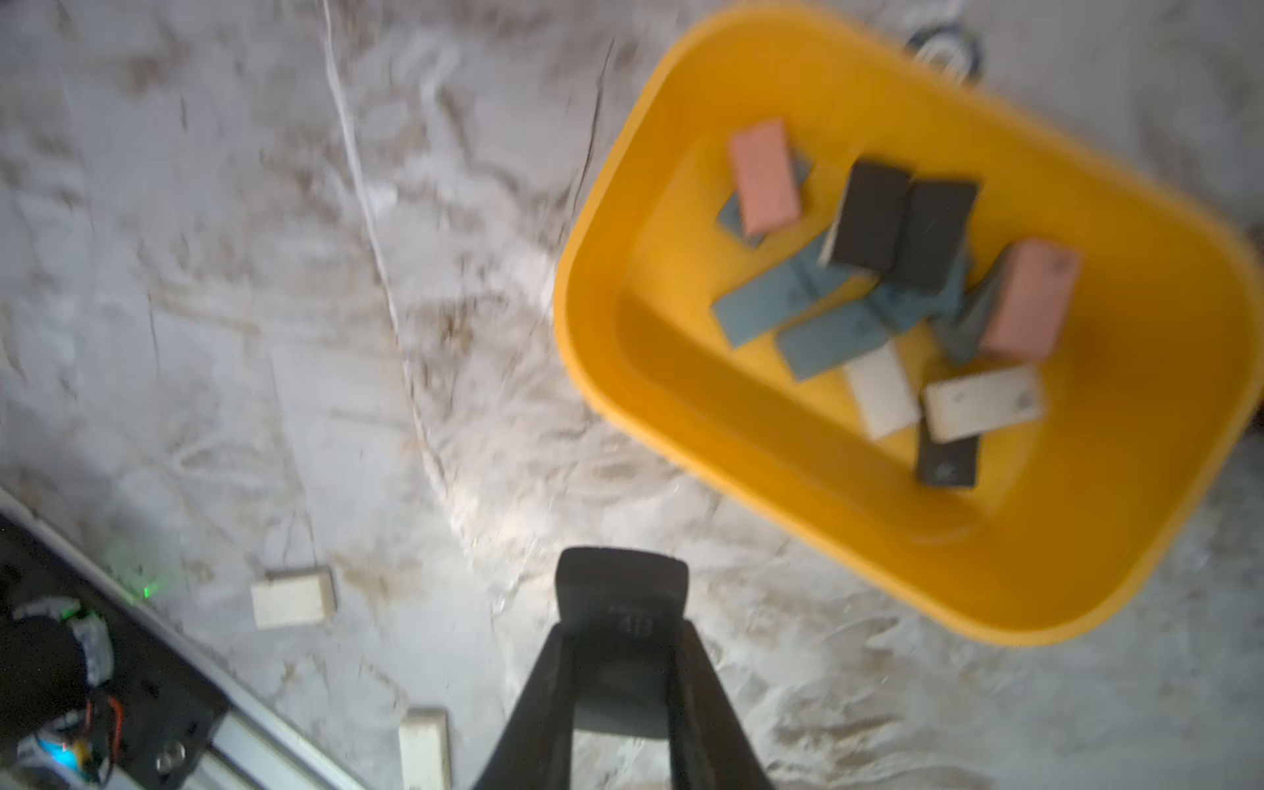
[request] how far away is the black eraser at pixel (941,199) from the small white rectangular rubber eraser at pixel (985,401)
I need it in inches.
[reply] They're about 3 inches apart.
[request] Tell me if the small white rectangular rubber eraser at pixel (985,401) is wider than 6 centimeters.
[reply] No
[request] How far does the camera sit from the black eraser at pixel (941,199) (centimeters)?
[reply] Maybe 19 centimeters.
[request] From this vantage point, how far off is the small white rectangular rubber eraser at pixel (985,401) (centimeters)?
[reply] Somewhere near 20 centimeters.
